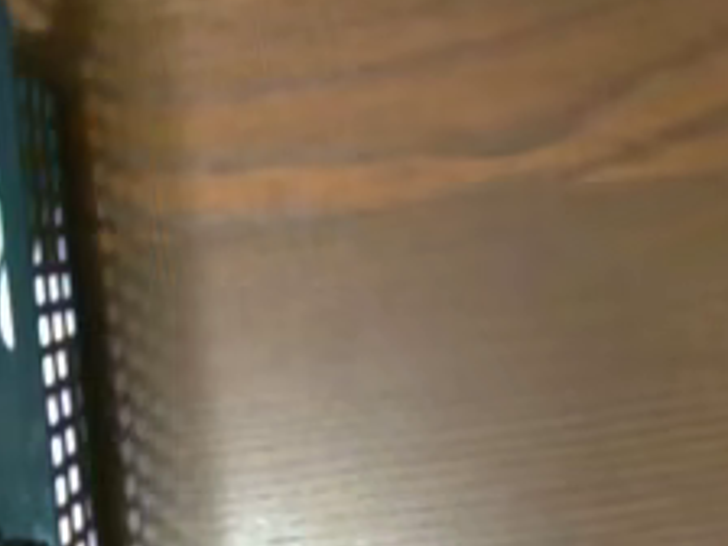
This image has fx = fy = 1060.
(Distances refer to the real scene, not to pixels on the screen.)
Pixel [524, 251] to pixel [261, 258], how far? -> about 91 mm
What's the z-distance of pixel [118, 73] from the camera? -> about 368 mm
How distant is pixel [121, 222] from pixel [459, 14]? -> about 138 mm
Distance from pixel [303, 498] to pixel [118, 73]? -> about 162 mm
What's the depth of pixel [121, 222] in this frame? -> about 369 mm
Please report the distance between the lens and pixel [303, 498]. -> about 369 mm
Pixel [459, 14] is how far from the camera? -> about 359 mm
